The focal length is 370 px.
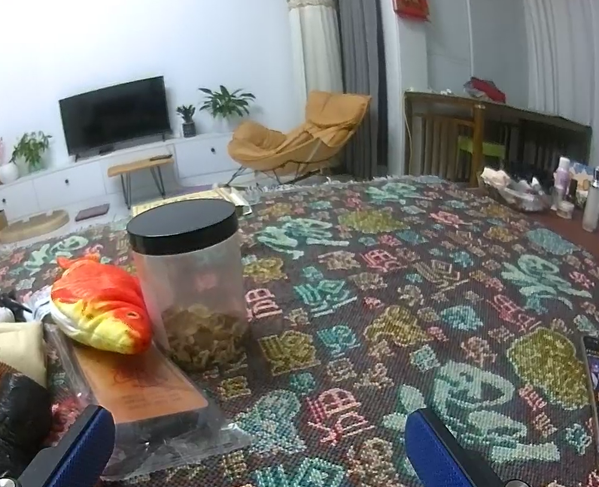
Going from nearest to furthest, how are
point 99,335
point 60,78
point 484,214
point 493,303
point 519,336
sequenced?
point 99,335
point 519,336
point 493,303
point 484,214
point 60,78

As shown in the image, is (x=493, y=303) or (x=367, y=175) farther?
(x=367, y=175)

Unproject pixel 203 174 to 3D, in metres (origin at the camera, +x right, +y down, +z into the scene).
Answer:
(-0.827, -0.621, 3.161)

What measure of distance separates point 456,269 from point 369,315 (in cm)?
17.7

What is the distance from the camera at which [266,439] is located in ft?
0.786

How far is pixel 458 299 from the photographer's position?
1.352 ft

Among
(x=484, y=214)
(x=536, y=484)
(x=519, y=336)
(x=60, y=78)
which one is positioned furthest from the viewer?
(x=60, y=78)

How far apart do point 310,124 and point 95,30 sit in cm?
206.7

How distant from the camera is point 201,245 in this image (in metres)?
0.272

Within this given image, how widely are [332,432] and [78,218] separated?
304.7cm

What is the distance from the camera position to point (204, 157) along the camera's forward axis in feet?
10.263

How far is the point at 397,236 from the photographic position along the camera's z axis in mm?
580

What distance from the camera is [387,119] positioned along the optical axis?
2.946m

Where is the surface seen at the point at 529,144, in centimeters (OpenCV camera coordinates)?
(241.5, -112.7, 326.3)

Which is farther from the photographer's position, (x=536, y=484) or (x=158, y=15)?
(x=158, y=15)

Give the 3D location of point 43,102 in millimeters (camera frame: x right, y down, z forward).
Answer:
(-2179, -1377, 2557)

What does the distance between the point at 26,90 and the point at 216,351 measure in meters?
3.506

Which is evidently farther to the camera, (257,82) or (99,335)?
(257,82)

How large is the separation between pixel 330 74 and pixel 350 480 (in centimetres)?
326.4

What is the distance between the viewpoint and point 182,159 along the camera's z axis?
3067mm

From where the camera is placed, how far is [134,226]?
0.928 ft

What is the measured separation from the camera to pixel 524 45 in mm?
2996

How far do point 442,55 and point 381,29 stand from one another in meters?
0.599
